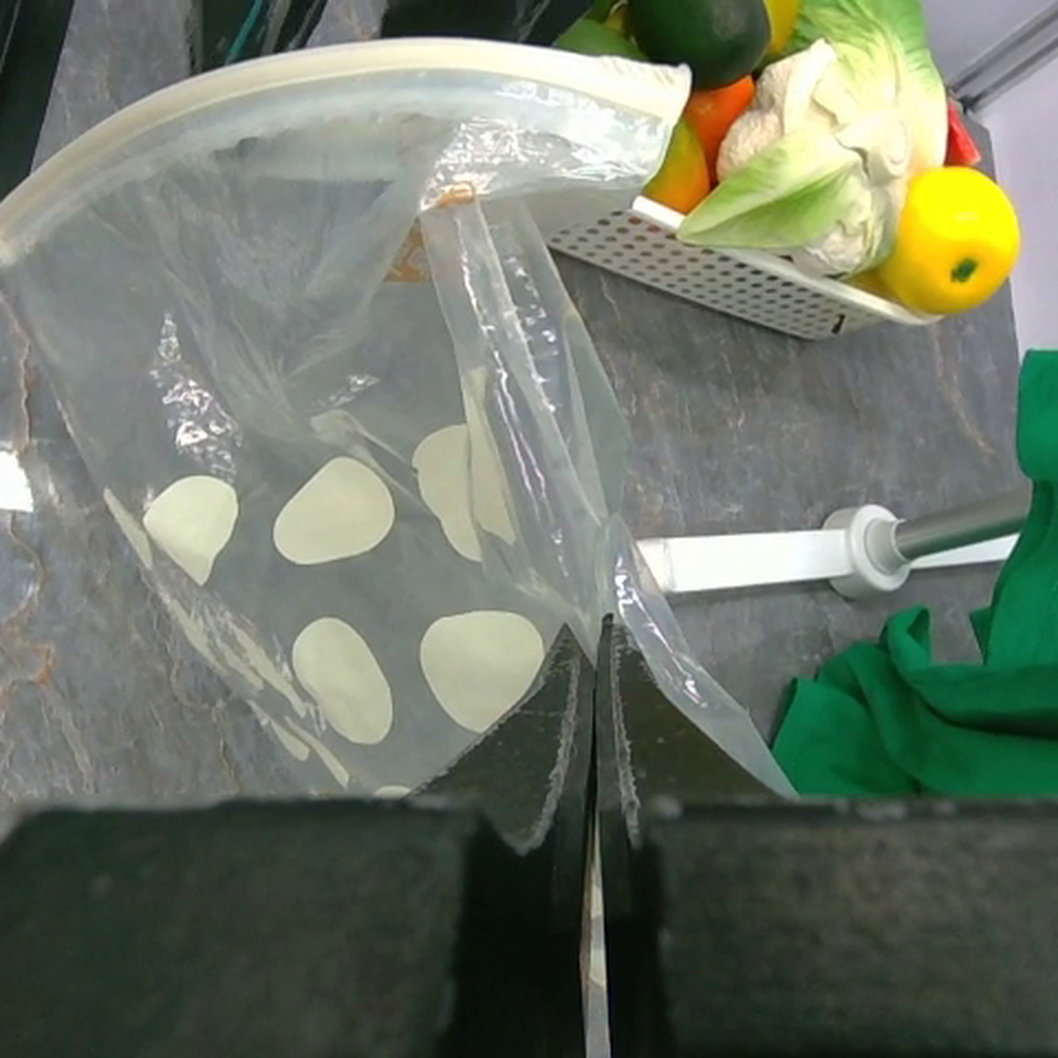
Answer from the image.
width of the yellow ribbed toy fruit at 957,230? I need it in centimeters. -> That'd be about 6.8 cm.
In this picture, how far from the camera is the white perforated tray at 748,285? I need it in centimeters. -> Depth: 48.8 cm.
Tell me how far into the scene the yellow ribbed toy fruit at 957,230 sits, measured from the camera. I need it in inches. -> Looks like 18.1 in.
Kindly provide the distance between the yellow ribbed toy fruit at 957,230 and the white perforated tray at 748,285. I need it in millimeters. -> My estimate is 114 mm.
